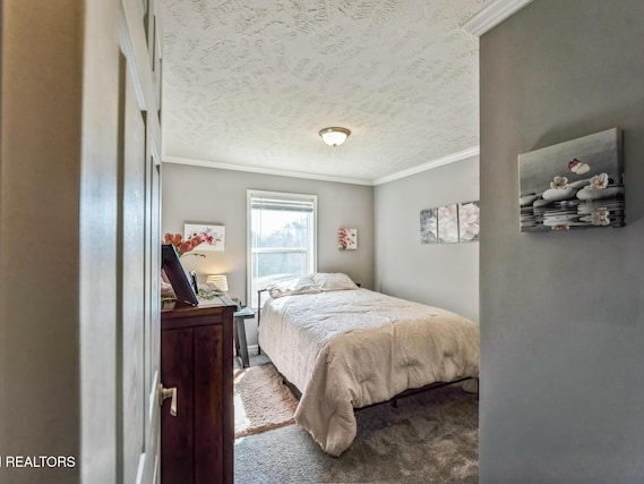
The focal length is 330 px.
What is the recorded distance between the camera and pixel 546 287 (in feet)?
3.90

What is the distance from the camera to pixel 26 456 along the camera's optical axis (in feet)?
0.80

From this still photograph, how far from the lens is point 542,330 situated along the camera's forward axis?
1199 mm

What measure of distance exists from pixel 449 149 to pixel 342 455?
9.77 feet

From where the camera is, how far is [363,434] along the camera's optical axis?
7.64ft

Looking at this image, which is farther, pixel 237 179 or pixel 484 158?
pixel 237 179

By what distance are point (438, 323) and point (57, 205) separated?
2.74m

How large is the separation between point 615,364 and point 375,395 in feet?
5.08

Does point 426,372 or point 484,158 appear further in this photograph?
point 426,372

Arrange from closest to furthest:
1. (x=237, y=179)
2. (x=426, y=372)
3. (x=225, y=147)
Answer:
(x=426, y=372) < (x=225, y=147) < (x=237, y=179)

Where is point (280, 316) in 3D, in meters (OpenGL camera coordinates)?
(-0.42, -0.77, -3.36)

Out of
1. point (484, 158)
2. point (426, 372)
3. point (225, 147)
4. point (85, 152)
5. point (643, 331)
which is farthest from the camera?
point (225, 147)

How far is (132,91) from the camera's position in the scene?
53 cm

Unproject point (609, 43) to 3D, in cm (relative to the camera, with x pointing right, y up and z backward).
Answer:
(92, 63, -100)

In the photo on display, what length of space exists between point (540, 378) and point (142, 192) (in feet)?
4.74

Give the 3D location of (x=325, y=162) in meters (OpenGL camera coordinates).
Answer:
(0.05, 0.98, -4.02)

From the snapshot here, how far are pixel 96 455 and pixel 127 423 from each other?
6.6 inches

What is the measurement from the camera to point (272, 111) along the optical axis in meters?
2.51

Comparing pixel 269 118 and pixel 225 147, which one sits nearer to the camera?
pixel 269 118

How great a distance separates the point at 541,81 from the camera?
1.20m

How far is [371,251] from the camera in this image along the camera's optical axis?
5151 millimetres

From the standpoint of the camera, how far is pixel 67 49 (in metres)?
0.26

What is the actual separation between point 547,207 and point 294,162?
10.6ft
